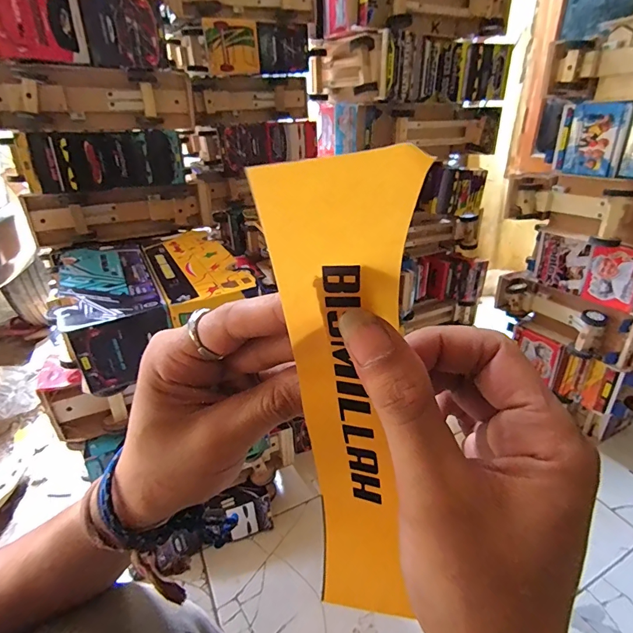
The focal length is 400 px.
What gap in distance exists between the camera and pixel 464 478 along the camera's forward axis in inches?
4.99

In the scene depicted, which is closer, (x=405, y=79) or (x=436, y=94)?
(x=405, y=79)

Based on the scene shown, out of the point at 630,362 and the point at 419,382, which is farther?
the point at 630,362

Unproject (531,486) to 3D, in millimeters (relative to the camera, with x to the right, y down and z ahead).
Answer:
(70, 55, 126)

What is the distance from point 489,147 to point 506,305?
20.27 inches

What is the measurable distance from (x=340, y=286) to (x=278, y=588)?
768mm

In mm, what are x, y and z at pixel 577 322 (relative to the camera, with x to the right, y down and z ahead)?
(598, 14, 893)

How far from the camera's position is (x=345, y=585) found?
169mm

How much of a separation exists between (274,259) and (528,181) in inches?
37.34

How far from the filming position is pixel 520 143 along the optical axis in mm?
1591

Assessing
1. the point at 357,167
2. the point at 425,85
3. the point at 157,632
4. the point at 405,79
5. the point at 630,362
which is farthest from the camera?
the point at 425,85

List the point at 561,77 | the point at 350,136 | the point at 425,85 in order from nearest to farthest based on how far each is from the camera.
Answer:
the point at 561,77 → the point at 425,85 → the point at 350,136

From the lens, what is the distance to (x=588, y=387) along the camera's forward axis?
895mm

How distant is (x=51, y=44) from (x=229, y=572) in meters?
0.970

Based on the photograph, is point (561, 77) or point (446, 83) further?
point (446, 83)

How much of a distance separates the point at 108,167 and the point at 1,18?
9.67 inches

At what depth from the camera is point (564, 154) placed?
0.793 m

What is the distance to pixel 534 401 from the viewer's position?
135 millimetres

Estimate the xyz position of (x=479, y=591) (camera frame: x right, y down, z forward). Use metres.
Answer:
(0.049, 0.083, 0.118)

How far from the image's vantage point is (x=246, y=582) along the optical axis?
726mm

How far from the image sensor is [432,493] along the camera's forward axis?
0.124 metres

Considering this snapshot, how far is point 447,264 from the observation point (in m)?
1.313

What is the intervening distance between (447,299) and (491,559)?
132.2 cm
